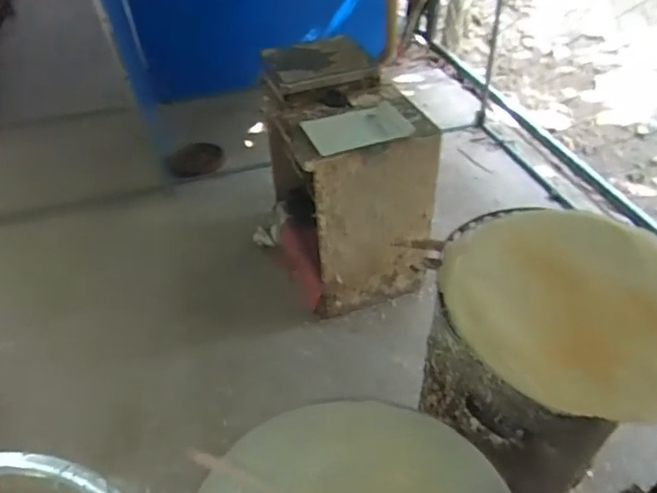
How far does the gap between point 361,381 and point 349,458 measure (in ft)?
3.447

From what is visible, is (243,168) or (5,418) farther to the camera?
(243,168)

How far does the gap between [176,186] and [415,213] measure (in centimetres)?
151.7

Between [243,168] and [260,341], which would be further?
[243,168]

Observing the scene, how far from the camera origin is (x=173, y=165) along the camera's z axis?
106.13 inches

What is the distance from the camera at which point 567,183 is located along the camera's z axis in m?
2.667

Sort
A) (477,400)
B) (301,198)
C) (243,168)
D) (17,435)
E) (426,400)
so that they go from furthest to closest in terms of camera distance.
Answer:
1. (243,168)
2. (301,198)
3. (17,435)
4. (426,400)
5. (477,400)

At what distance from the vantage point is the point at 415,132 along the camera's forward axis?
1582 mm

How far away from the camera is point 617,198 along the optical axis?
7.689 feet

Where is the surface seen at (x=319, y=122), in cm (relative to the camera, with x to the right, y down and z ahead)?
(-2.8, -38.2, 159.1)

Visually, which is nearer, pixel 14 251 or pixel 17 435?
pixel 17 435

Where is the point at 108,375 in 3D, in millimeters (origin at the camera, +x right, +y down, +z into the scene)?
(-757, 443, 1778)

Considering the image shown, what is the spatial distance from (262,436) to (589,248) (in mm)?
584

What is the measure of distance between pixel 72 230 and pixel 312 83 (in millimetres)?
1518

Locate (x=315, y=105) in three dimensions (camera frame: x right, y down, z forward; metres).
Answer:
(-0.044, -0.466, 1.703)

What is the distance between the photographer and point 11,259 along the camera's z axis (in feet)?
7.405

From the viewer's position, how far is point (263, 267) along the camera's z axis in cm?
211.4

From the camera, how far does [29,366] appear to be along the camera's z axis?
177.8 cm

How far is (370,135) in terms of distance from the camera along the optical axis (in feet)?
5.281

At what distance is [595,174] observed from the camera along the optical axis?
2635 mm

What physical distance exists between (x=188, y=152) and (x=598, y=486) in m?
2.245

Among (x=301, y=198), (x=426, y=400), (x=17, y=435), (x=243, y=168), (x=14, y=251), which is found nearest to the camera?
(x=426, y=400)

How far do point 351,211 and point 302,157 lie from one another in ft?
0.798
